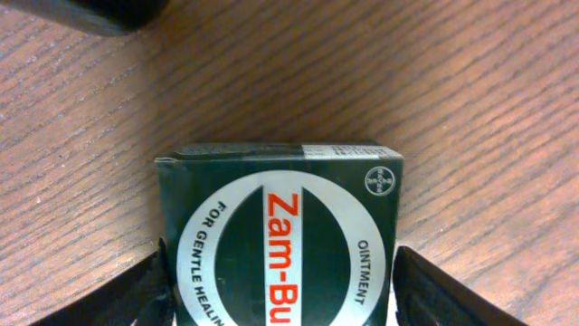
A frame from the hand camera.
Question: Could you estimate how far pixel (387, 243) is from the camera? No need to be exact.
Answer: About 8 centimeters.

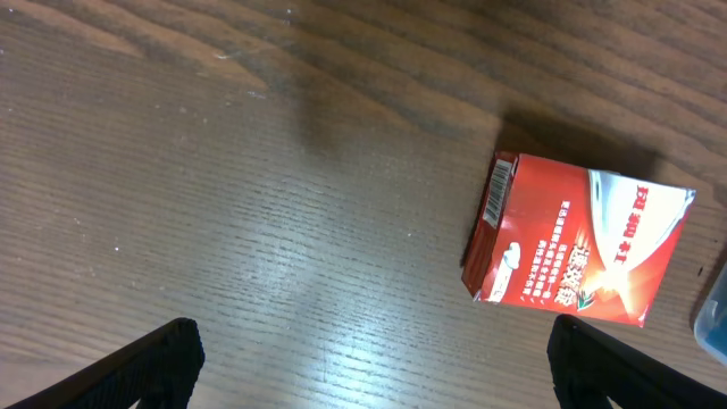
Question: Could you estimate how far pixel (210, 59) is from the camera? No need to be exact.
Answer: About 18 centimeters.

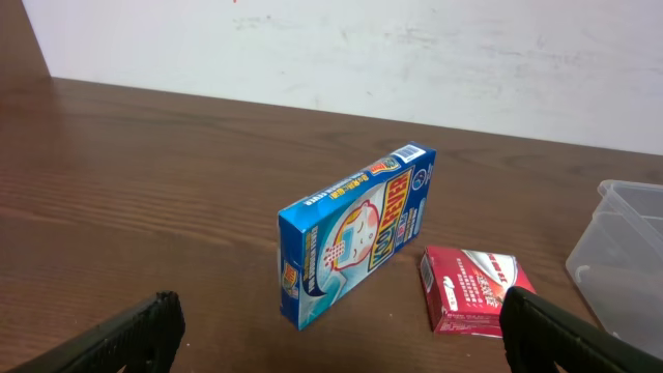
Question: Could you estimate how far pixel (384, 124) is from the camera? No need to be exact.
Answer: About 59 centimeters.

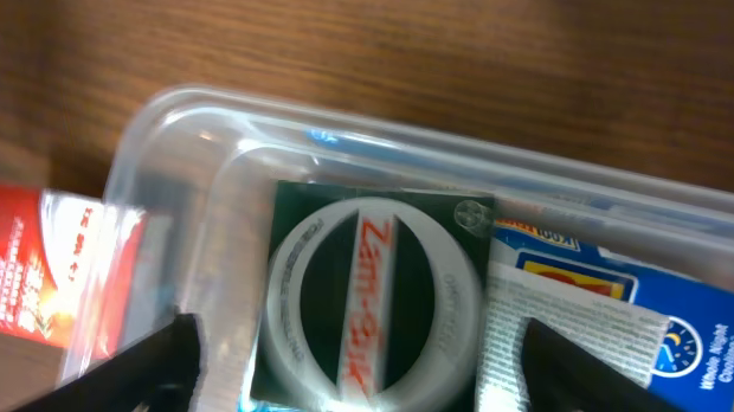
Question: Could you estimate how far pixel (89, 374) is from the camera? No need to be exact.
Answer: About 6 centimeters.

